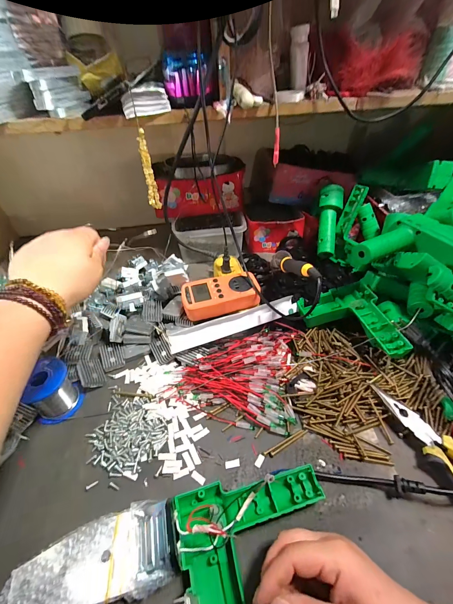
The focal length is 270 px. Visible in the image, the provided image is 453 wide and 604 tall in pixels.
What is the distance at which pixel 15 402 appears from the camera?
8.10 inches

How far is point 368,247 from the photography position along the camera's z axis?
1.308ft

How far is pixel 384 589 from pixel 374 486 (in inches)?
4.17

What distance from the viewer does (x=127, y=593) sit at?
0.786 feet

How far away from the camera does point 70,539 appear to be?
0.885 ft

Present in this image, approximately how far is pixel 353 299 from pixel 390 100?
32.2cm

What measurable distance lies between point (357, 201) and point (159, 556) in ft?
2.014

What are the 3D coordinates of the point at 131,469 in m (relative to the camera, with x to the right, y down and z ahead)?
(-0.114, 0.201, 0.328)

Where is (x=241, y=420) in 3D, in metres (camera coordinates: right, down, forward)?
(0.020, 0.159, 0.369)

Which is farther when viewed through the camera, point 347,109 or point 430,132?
point 430,132

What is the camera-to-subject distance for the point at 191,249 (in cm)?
62.0

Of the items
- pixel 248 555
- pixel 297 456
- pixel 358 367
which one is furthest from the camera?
pixel 358 367

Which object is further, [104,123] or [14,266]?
[104,123]

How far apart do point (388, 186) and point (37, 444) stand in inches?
32.98

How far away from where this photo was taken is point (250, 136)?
0.681m

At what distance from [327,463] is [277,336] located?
189 millimetres

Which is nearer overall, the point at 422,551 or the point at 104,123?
the point at 422,551

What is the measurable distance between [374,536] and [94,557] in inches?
10.84

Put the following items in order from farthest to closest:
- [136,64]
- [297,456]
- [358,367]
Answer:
[136,64] → [358,367] → [297,456]

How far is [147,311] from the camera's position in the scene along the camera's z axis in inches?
18.28

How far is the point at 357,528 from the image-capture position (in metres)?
0.284

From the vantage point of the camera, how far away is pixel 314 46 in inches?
17.09

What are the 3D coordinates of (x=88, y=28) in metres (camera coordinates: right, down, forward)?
(-0.244, -0.483, 0.485)
